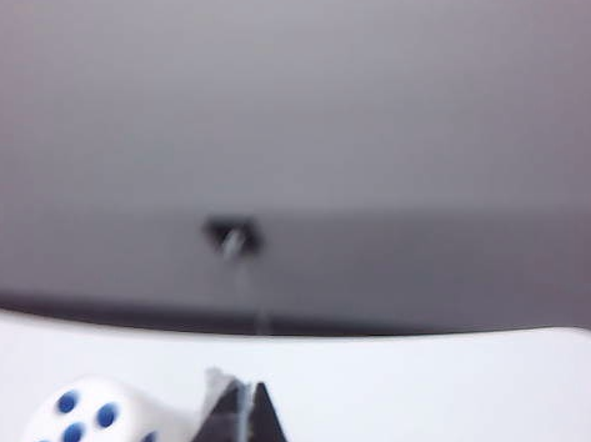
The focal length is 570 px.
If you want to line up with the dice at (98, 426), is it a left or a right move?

Left.

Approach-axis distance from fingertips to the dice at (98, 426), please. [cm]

Around 16.3 centimeters.

